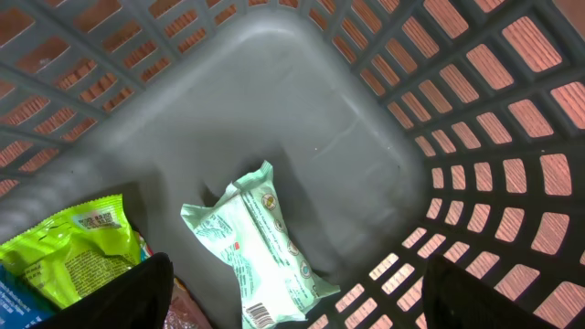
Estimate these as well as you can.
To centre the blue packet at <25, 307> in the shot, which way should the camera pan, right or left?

left

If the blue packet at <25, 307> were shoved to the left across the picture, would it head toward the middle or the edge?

the edge

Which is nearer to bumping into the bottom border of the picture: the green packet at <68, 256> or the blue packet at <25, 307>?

the blue packet

